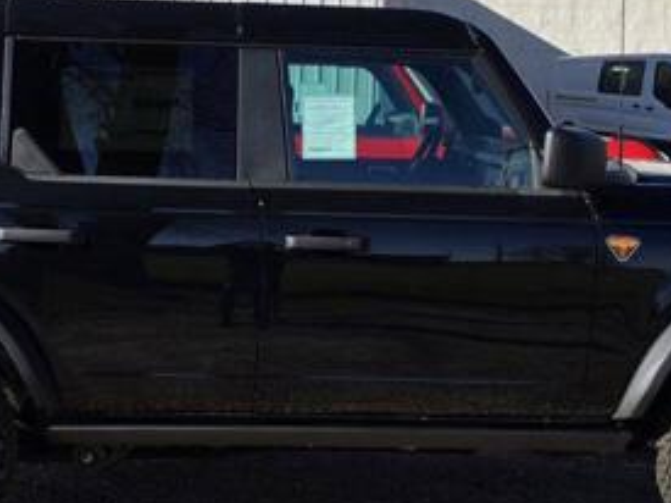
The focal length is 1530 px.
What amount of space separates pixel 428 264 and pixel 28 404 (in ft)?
4.56

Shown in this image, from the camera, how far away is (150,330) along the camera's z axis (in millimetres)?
4786

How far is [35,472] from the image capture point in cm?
611

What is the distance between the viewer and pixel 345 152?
492 cm

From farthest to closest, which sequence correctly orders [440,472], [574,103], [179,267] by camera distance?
[574,103] → [440,472] → [179,267]

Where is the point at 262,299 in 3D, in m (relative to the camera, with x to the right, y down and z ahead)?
(-0.23, 0.15, 4.79)

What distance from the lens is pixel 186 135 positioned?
4899mm

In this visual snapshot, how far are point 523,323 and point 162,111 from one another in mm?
1338

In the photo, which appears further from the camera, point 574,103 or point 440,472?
point 574,103

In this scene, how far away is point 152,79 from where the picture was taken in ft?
16.1

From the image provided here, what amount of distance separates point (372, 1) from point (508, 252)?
11.0 metres

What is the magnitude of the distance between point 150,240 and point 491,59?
1253 millimetres

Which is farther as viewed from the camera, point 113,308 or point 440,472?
point 440,472

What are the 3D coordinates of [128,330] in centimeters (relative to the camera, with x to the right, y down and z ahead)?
(-65, 25, 478)

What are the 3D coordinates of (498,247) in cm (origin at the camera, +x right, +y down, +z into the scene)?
(51, -1, 482)

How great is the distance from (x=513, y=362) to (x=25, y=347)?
1.54 meters

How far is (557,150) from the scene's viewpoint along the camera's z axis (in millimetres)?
4720

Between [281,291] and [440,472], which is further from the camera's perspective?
[440,472]

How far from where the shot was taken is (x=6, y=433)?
4776mm

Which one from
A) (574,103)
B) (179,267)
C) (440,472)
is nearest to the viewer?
(179,267)

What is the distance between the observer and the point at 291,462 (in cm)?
632

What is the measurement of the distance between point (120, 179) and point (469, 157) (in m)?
1.12

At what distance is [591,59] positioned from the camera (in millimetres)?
25067
